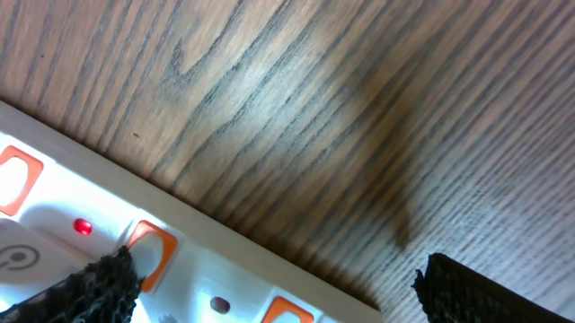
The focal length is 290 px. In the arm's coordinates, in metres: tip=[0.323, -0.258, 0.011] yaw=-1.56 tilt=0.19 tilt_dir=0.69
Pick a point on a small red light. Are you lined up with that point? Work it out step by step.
Small red light: pixel (83, 225)
Going straight down, the gripper lands at: (291, 234)
Error right in the image ≈ -0.069 m
Error up in the image ≈ 0.011 m
Image right, in the arm's axes = (cos(yaw), sin(yaw)) = (cos(-1.56), sin(-1.56)) = (0.011, -1.000)
Image up, in the arm's axes = (-sin(yaw), cos(yaw)) = (1.000, 0.011)
Move = error right × image right + error up × image up = -0.069 × (0.011, -1.000) + 0.011 × (1.000, 0.011) = (0.010, 0.069) m
Goal = tip + move = (0.323, -0.258) + (0.010, 0.069) = (0.333, -0.189) m
Distance to move = √(0.010² + 0.069²) = 0.070 m
Lined up (within 0.02 m)? 0.070 ≥ 0.02, so no
